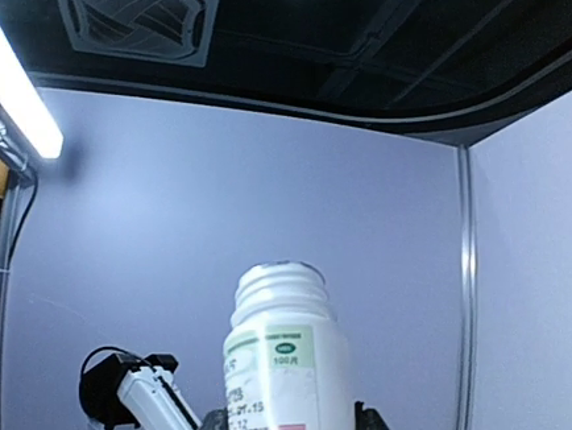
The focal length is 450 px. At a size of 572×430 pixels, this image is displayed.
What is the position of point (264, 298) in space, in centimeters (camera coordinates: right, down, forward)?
(-0.5, 1.9, 10.0)

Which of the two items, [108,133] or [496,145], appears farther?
[496,145]

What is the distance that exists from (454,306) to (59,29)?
2.621 meters

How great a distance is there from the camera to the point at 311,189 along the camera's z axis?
953 millimetres

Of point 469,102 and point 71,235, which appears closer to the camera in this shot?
point 71,235

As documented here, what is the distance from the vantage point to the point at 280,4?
2.251 metres

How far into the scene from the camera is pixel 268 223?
2.996ft

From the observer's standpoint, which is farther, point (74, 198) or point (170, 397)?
point (74, 198)

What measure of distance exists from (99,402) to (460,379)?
0.821 m

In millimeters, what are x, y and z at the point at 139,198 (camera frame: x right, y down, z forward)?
(-290, -31, 852)

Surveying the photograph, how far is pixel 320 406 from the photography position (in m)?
0.080

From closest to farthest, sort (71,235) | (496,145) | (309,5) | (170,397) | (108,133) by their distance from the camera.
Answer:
(170,397)
(71,235)
(108,133)
(496,145)
(309,5)

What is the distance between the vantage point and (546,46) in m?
2.329

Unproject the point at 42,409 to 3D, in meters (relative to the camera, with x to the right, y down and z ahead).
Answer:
(-0.468, 0.383, 0.725)

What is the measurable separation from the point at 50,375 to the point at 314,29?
7.503ft

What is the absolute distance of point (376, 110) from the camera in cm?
320.9

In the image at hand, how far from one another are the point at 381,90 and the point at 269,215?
241.9 cm

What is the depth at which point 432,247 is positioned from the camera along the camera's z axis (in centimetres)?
101.9

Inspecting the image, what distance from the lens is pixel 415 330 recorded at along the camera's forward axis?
97.0cm

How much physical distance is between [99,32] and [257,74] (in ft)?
3.534

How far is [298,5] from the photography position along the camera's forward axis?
2.261 metres

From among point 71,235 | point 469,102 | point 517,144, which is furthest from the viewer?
point 469,102

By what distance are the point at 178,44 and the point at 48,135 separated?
205.1 cm
